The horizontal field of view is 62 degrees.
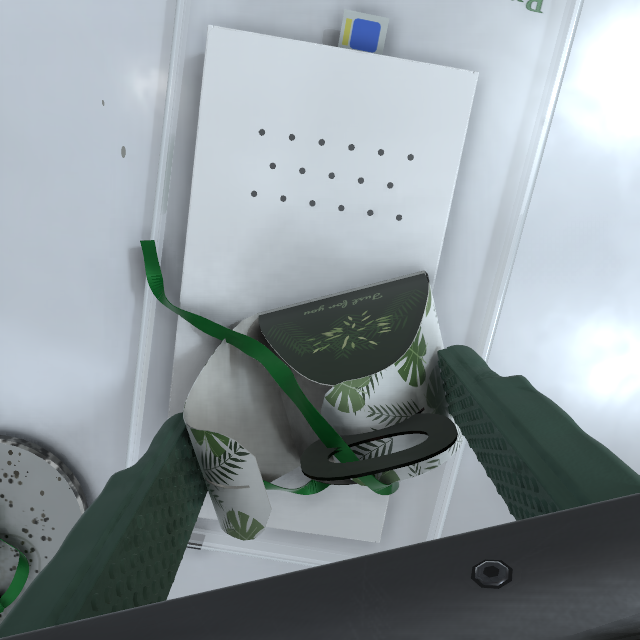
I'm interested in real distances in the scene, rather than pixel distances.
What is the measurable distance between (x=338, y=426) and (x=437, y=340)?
0.05 m

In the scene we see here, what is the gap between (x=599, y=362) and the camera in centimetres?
24.1

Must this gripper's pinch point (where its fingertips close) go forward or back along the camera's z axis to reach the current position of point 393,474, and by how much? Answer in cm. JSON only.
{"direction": "back", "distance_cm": 2.2}

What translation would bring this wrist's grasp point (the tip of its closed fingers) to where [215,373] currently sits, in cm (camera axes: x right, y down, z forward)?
(-3.8, -1.3, 0.3)

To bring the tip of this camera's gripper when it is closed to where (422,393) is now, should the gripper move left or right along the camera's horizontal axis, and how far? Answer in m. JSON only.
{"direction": "right", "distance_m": 0.031}

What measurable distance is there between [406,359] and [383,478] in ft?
0.12

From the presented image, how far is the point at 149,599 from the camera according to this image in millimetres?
119

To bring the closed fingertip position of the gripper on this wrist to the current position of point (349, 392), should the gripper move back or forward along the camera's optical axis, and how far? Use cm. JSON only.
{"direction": "back", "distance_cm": 2.7}

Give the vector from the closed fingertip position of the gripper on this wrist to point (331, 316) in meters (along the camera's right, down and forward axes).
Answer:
(0.003, -0.033, 0.007)

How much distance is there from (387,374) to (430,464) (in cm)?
3.5

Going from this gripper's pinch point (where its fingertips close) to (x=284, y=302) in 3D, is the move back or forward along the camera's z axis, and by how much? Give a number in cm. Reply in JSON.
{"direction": "forward", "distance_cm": 2.4}

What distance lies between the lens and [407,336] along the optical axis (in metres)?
0.17

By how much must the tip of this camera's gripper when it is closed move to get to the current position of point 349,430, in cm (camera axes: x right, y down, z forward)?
(0.8, 0.1, -2.4)

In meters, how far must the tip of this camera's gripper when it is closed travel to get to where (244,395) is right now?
0.03

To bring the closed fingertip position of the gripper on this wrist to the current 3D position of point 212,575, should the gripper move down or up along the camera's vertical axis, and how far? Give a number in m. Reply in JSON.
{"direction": "down", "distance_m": 0.096}

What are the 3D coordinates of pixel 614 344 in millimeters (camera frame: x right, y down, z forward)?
(132, 11, 239)

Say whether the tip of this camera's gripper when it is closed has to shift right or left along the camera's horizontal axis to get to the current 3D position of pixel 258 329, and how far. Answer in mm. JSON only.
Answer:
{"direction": "left", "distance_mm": 25}

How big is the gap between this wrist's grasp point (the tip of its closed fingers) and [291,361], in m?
0.02

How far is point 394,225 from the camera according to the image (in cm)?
20.0

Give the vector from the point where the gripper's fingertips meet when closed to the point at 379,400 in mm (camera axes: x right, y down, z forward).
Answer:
(16, -8, -27)
